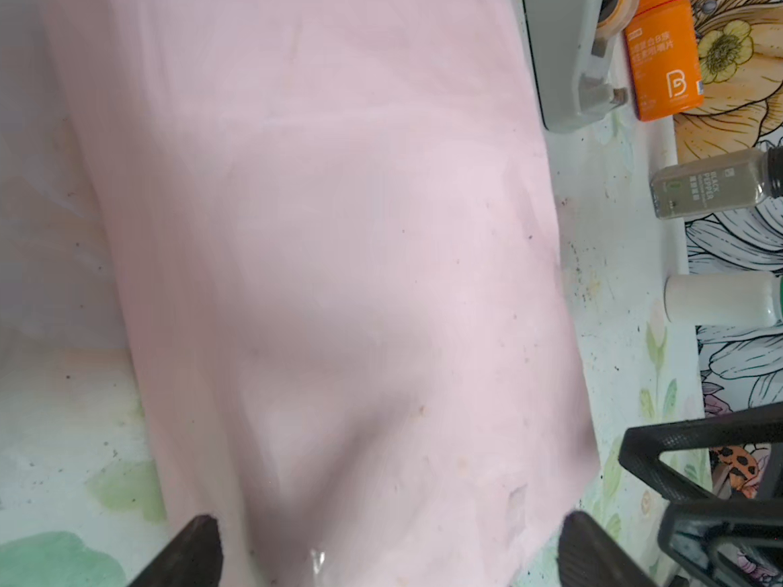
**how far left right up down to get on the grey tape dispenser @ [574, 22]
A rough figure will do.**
right: 12 cm, up: 10 cm

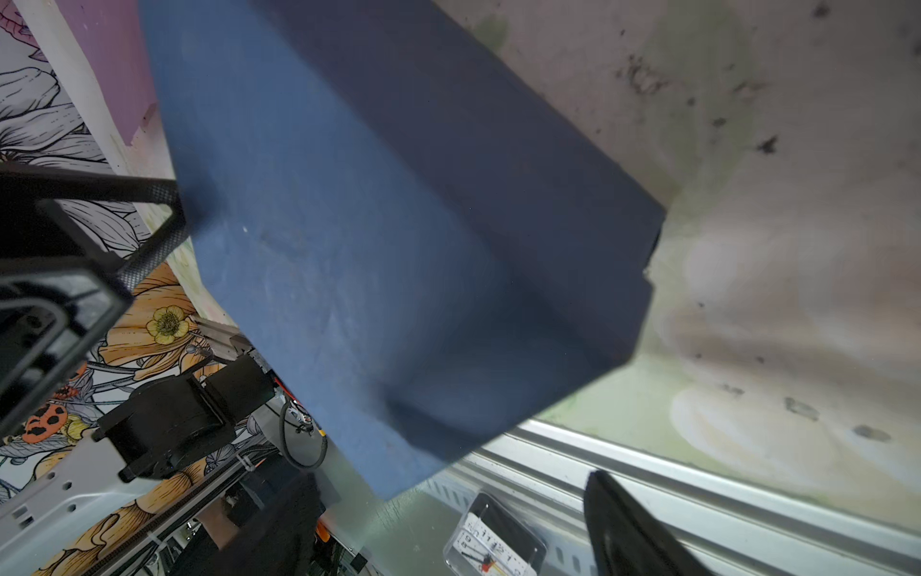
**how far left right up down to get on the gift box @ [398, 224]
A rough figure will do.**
left: 1 cm, up: 7 cm

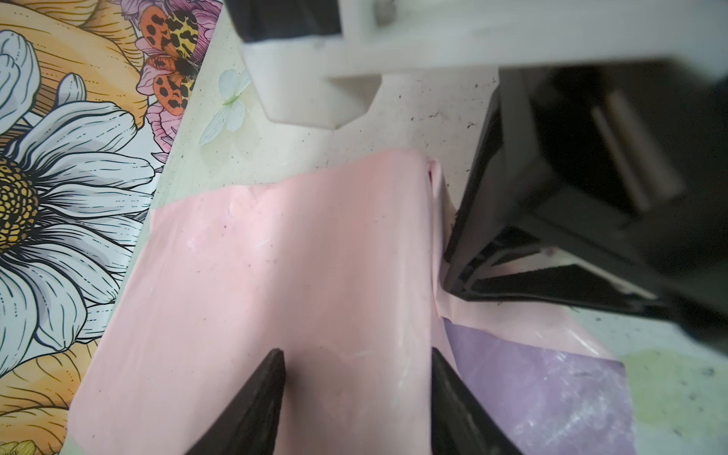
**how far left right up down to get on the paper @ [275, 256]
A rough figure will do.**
left: 3 cm, up: 2 cm

